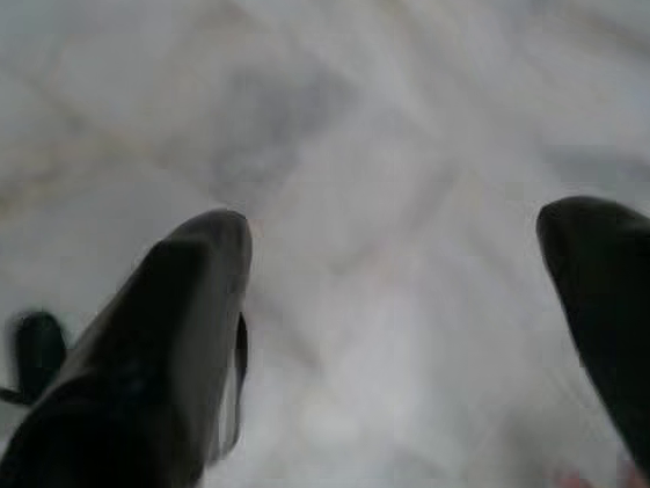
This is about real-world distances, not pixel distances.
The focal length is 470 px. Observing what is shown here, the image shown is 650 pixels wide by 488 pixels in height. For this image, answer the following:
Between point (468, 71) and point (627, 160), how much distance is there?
0.320 metres

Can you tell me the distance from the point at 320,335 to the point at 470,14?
1.930 ft

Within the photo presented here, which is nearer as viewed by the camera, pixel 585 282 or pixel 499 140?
pixel 585 282

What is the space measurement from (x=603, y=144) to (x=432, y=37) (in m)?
0.348

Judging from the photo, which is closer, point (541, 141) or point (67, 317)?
point (67, 317)

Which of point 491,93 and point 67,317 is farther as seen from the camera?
point 491,93

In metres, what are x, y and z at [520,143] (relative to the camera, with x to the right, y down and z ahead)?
(0.327, -0.168, 0.781)

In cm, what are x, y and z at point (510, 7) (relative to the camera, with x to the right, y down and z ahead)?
(31.8, -40.6, 79.6)

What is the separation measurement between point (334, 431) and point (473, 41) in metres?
0.654

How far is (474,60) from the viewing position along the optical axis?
2.556ft

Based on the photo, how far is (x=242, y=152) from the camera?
0.649 m

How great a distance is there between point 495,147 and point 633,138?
10.36 inches

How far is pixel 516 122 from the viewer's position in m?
0.784

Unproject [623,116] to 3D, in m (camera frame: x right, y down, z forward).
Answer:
(0.520, -0.222, 0.814)

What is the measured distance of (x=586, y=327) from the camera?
8.5 centimetres

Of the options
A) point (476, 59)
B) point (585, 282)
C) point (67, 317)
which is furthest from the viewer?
point (476, 59)

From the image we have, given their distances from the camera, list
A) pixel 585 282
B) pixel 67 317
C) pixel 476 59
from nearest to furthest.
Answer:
pixel 585 282 → pixel 67 317 → pixel 476 59

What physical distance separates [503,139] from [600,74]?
8.86 inches

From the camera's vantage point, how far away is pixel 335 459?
2.073 feet

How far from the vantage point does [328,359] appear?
0.643 meters

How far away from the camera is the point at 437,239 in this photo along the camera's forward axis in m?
0.685

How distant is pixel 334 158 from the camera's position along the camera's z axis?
66.8 cm

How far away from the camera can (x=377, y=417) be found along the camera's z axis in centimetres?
64.7
